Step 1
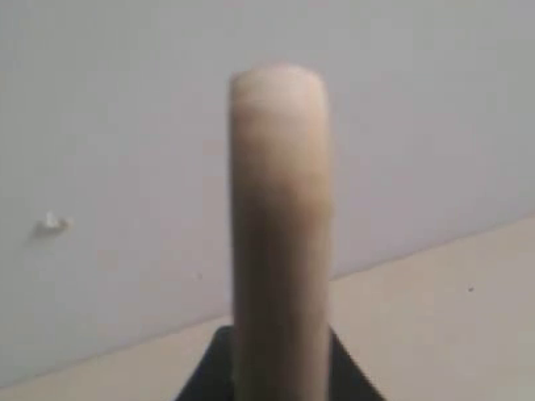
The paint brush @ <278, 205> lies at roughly seven centimetres from the camera.
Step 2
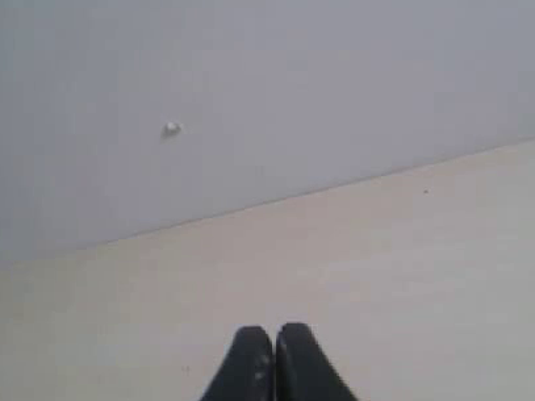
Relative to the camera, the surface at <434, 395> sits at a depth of forty centimetres.
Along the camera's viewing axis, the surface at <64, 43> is seventy-five centimetres out.
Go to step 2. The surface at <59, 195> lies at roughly eighty-nine centimetres from the camera.
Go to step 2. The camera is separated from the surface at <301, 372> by ten centimetres.
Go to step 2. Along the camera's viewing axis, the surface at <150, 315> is sixty-four centimetres out.
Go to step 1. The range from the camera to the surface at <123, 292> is fifty centimetres.
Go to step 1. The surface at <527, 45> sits forty-seven centimetres from the camera.
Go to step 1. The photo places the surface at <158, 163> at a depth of forty-six centimetres.
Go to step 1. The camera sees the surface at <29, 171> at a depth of forty-four centimetres.
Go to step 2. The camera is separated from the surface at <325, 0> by sixty-three centimetres.
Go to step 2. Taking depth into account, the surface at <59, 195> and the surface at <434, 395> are sixty-three centimetres apart.
